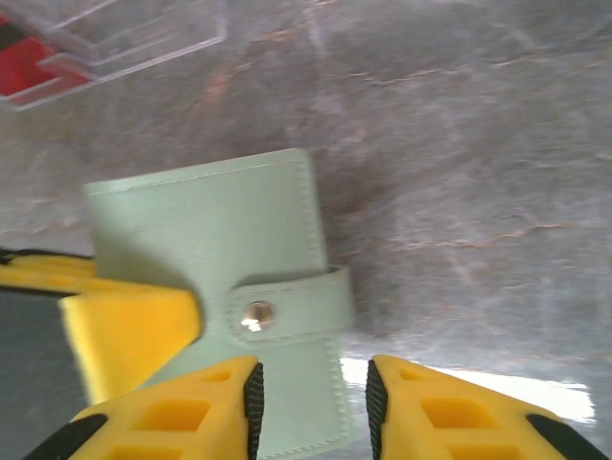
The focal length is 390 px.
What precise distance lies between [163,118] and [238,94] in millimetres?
55

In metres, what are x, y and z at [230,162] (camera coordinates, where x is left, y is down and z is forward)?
(0.024, -0.022, 0.124)

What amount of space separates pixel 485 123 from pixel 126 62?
203mm

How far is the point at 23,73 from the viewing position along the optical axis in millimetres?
241

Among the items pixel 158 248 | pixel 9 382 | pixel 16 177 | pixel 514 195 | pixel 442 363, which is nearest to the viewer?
pixel 9 382

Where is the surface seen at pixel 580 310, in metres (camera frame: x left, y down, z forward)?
(-0.102, 0.030, 0.140)

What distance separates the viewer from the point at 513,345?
0.152m

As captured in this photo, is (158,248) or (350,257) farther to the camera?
(350,257)

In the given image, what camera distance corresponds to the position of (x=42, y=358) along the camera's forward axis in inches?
3.95

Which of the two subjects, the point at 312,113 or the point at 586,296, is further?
the point at 312,113

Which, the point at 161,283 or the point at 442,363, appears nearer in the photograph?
the point at 161,283

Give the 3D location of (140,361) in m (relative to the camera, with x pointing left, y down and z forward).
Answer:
(0.048, 0.038, 0.112)

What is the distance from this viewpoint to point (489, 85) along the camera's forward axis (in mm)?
144

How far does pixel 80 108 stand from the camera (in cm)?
25.4

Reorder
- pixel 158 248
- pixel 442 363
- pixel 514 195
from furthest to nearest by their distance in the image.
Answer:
pixel 442 363 > pixel 514 195 > pixel 158 248

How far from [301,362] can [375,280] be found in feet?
0.191

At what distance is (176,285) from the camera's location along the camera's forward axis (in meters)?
0.128

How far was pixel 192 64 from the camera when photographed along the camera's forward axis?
0.207 metres

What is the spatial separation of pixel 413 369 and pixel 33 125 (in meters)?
0.316

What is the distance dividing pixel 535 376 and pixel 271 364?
105 mm

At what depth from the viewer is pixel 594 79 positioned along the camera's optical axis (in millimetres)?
129

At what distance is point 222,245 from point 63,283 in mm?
48

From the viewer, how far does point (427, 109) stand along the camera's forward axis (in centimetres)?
15.5
